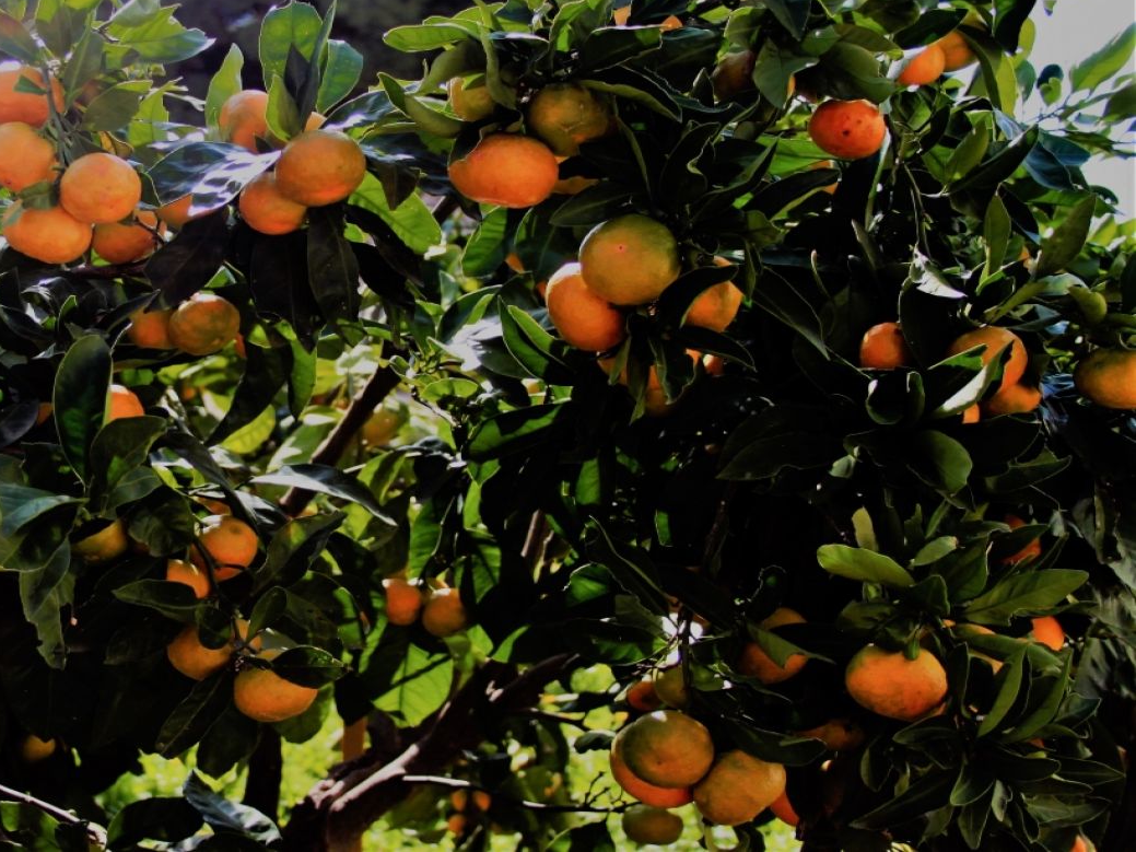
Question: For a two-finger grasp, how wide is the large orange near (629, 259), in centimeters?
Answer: Approximately 6.9 cm

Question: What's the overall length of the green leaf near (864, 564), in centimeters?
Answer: Approximately 6.8 cm

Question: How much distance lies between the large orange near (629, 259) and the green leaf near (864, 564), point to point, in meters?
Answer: Approximately 0.260 m

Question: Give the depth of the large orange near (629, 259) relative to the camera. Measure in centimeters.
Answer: Approximately 136.7 cm

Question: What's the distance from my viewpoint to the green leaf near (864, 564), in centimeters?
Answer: Approximately 135.2 cm

